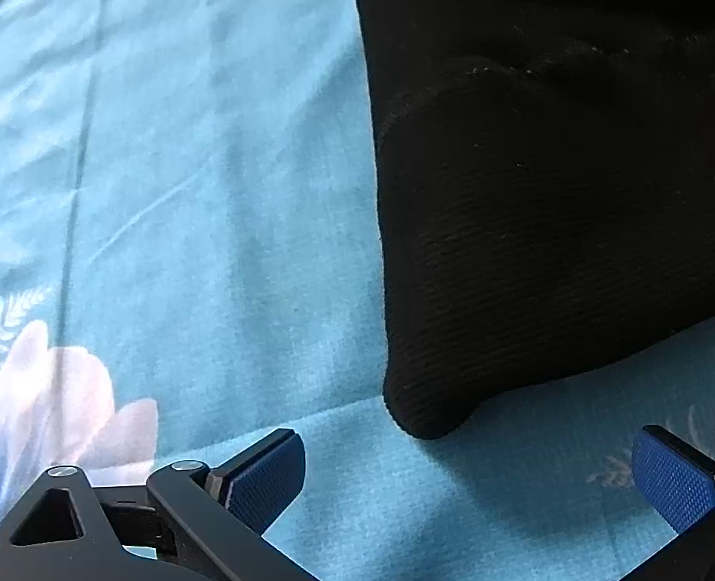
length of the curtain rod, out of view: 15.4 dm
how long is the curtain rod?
the curtain rod is 15.4 dm long.
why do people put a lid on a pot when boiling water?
a lid keeps the heat in, so the water boils faster.
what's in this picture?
a piece of black fabric lies on a blue flowered sheet, with a gripper's two blue-padded fingers at the bottom of the view.
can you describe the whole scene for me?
a dark, ribbed-looking piece of cloth, maybe clothing, takes up the upper right of the view. it's lying on a light blue sheet with pale flowers printed on it. two gripper fingers with blue pads reach in from the bottom corners.
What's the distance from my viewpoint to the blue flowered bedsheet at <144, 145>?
about 0.295 m
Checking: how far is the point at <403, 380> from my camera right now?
about 0.166 m
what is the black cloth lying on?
a blue flowered sheet
